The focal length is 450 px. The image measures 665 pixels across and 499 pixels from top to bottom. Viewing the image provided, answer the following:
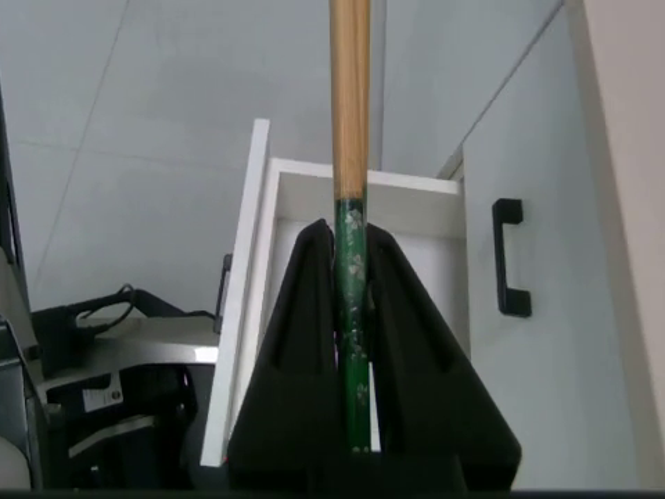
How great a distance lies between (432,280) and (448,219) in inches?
3.64

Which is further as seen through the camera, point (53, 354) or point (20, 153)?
point (20, 153)

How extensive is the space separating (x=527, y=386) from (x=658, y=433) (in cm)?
14.3

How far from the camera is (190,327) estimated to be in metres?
0.797

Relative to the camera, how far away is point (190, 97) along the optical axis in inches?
46.25

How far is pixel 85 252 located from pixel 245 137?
48.0cm

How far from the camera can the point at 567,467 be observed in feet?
0.992

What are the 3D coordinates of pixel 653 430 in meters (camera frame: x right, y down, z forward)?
(0.155, 0.088, 0.222)

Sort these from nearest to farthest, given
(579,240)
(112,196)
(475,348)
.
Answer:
1. (579,240)
2. (475,348)
3. (112,196)

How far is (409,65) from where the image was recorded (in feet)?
2.964

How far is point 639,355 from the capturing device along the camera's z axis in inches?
9.24

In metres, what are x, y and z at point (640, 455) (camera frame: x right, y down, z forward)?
(0.148, 0.099, 0.221)

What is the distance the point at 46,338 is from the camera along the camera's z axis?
0.705 metres

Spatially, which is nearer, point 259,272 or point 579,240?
point 579,240

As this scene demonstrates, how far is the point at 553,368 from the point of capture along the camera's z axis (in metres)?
0.331

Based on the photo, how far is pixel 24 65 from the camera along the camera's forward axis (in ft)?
3.975

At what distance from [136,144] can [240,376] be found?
2.904 ft

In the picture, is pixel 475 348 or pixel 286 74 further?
pixel 286 74

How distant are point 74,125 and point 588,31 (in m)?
1.219

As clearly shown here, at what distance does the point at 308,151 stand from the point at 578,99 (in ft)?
2.723

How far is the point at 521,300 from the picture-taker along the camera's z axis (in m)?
0.374

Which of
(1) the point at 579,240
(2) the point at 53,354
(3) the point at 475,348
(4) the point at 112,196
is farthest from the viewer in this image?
(4) the point at 112,196

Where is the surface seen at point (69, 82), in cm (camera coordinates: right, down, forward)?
(-72.2, -45.9, 119.6)
